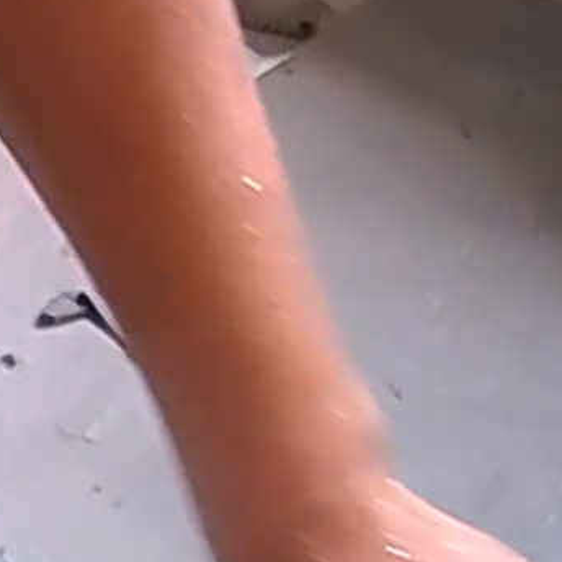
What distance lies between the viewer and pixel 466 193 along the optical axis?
1.515 meters

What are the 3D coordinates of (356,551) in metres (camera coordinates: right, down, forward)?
(0.018, 0.062, 0.304)

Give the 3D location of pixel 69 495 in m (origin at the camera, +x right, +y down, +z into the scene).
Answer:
(-0.171, 0.175, 1.101)

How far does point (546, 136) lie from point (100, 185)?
4.387ft

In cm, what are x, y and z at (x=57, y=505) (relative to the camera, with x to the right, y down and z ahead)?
(-17.9, 18.1, 109.3)

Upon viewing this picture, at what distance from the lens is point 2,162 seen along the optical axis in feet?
4.718

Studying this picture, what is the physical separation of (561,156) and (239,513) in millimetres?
1274

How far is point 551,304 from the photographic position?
4.364 feet

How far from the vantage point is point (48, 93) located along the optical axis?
0.967ft

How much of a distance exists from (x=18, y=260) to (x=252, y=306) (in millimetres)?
1065

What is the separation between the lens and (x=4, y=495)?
1.097 m

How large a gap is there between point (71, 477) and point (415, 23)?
92.9 cm

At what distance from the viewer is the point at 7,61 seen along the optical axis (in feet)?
0.977

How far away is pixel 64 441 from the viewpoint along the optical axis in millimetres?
1135

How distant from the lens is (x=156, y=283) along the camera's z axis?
0.993ft

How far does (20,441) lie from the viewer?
114.1 centimetres
